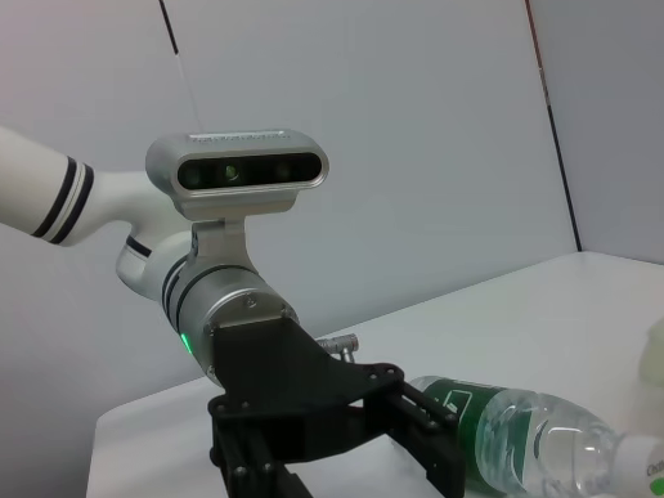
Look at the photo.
Operator: For the log: distance between the point at (157,355) and the point at (77,452)?
A: 132 mm
B: 221 mm
Robot: A
Operator: What is the distance between the camera and the point at (393,53)?
A: 877 mm
B: 407 mm
Robot: A
Operator: Using depth, how far is the point at (134,332) from the point at (605,140)?
A: 2496 mm
B: 554 mm
C: 1512 mm
D: 916 mm
Robot: B
Operator: What's the straight distance from the point at (611,148) over to the point at (595,92)?
A: 123 mm
B: 238 mm
C: 63 mm
Robot: C
